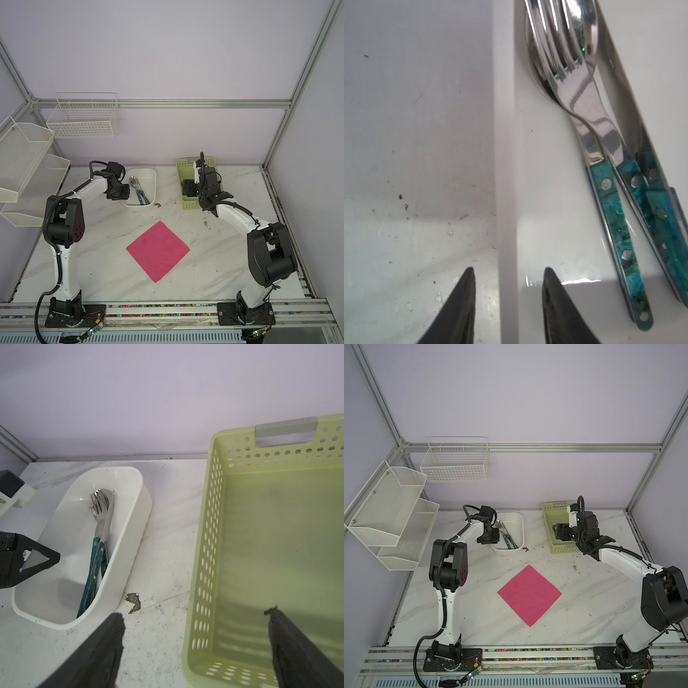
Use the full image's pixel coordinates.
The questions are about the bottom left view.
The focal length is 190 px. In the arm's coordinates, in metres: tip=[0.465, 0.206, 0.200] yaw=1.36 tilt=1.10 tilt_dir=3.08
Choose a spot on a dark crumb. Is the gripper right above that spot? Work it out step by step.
Dark crumb: pixel (133, 601)
Spot straight below the gripper: (232, 640)
Offset right in the picture ≈ -0.144 m
Offset up in the picture ≈ 0.050 m
Picture right, in the arm's axes = (cos(yaw), sin(yaw)) = (cos(1.36), sin(1.36)) = (0.209, 0.978)
Picture up, in the arm's axes = (-sin(yaw), cos(yaw)) = (-0.978, 0.209)
Move = offset right × picture right + offset up × picture up = -0.144 × (0.209, 0.978) + 0.050 × (-0.978, 0.209) = (-0.079, -0.130) m
Goal = tip + move = (0.465, 0.206) + (-0.079, -0.130) = (0.386, 0.076) m
Length of the move = √((-0.079)² + (-0.130)²) = 0.152 m
Lined up (within 0.02 m)? 0.152 ≥ 0.02, so no
